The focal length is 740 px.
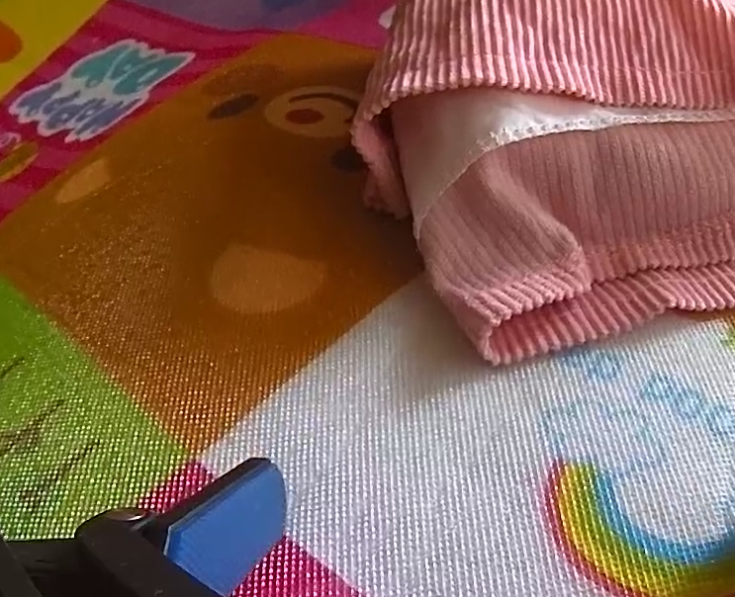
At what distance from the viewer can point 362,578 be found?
0.465 feet

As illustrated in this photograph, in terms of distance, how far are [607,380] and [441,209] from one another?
0.206 ft

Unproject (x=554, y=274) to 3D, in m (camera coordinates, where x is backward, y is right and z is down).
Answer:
(-0.189, 0.049, -0.006)

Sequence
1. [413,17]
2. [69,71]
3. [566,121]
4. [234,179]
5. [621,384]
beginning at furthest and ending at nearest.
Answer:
[69,71] > [234,179] > [413,17] > [566,121] > [621,384]

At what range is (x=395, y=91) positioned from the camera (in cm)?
19.6

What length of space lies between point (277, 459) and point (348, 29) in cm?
26.8

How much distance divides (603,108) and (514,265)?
5.2 cm

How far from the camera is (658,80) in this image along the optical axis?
0.646 feet

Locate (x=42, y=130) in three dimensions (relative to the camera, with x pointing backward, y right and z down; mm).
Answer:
(-396, -193, -94)

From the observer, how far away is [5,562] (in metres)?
0.08

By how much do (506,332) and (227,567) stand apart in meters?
0.10

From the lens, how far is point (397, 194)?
0.21m

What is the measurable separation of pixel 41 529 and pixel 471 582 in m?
0.10

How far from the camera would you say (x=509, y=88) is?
0.19 meters

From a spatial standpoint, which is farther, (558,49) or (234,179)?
(234,179)

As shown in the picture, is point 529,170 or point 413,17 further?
point 413,17

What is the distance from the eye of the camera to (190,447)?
0.562ft

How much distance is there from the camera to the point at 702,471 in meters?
0.15

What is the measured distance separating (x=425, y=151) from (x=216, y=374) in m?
0.08

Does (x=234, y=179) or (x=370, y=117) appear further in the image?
(x=234, y=179)

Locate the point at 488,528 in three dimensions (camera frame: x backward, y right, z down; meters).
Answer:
(-0.147, 0.024, 0.048)

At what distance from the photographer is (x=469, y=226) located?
195 millimetres

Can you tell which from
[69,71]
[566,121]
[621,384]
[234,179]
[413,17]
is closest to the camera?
[621,384]
